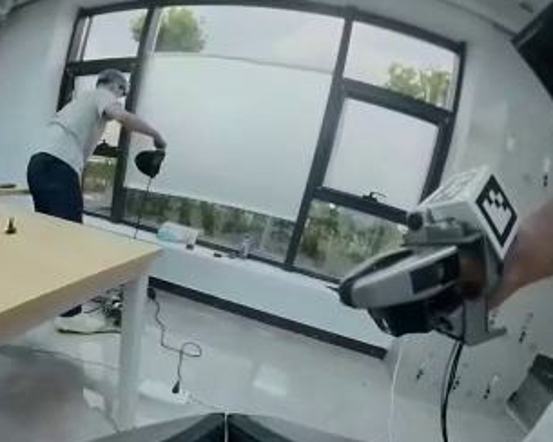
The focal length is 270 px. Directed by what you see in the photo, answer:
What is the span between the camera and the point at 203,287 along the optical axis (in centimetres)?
195.4

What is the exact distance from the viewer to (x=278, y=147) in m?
2.169

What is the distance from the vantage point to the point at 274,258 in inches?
87.95

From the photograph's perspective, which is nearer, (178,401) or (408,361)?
(178,401)

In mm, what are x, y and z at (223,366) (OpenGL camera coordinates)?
(-252, -743, -1254)

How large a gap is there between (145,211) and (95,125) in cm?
112.2

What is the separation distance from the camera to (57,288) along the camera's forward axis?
31.7cm

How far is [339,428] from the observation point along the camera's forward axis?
1.045 metres

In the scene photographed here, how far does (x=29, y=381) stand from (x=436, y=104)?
3.004 metres

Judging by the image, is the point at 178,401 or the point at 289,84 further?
the point at 289,84

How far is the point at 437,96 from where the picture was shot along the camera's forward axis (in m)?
2.070

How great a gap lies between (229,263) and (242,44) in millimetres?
1707

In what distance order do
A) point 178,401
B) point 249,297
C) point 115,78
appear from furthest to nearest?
1. point 249,297
2. point 115,78
3. point 178,401

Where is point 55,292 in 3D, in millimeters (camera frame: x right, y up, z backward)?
(-322, -91, -313)

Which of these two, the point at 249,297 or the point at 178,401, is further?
the point at 249,297

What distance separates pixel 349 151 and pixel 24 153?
2.787 meters

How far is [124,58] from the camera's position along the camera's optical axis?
2.049 m

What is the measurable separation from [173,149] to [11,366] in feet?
6.270

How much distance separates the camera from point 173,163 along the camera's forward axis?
7.216 feet

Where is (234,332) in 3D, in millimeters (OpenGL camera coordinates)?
(-253, -709, -1645)

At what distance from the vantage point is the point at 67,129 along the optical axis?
1112 millimetres

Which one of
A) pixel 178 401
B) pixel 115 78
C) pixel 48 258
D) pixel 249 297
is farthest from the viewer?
pixel 249 297

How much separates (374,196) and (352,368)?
129.3cm
